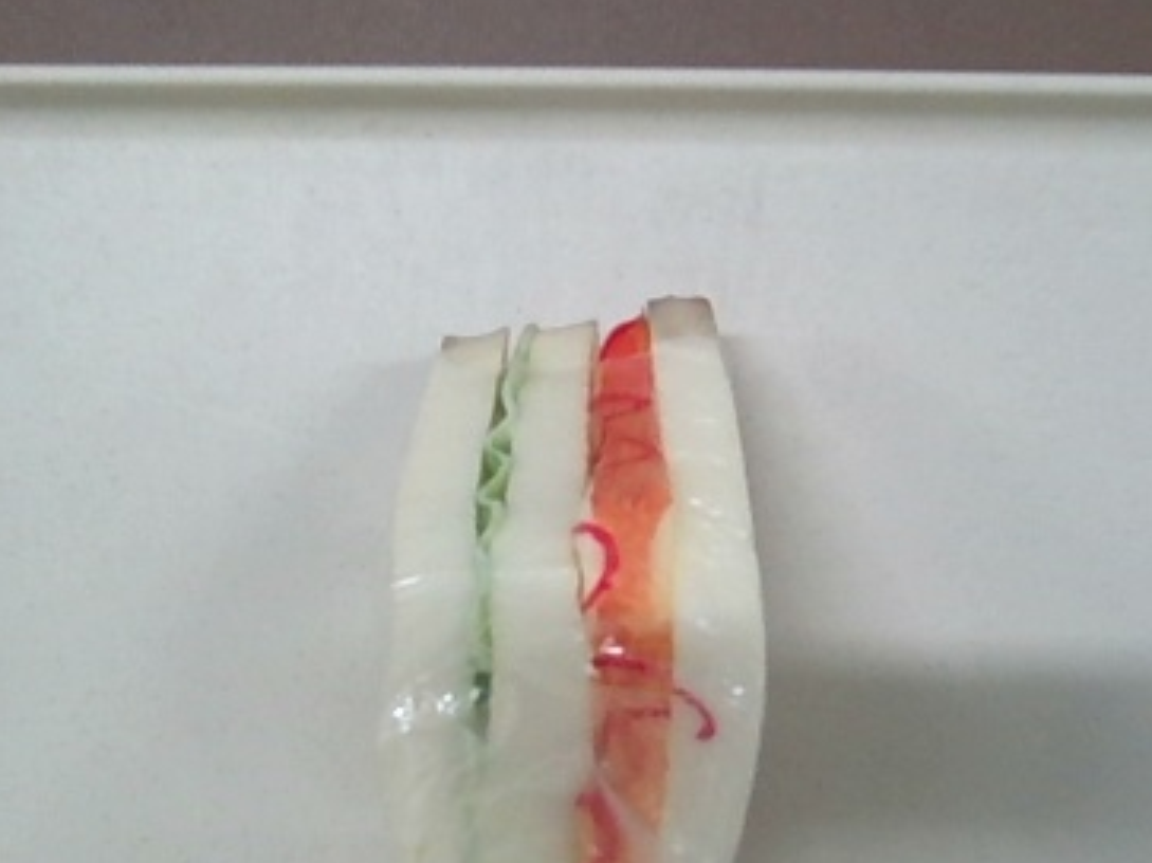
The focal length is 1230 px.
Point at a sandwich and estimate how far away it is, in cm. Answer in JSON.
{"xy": [576, 728], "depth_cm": 13.8}
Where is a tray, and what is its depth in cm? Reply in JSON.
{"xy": [7, 575], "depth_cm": 23.9}
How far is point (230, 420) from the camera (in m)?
0.235
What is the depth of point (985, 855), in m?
0.238
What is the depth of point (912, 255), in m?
0.229
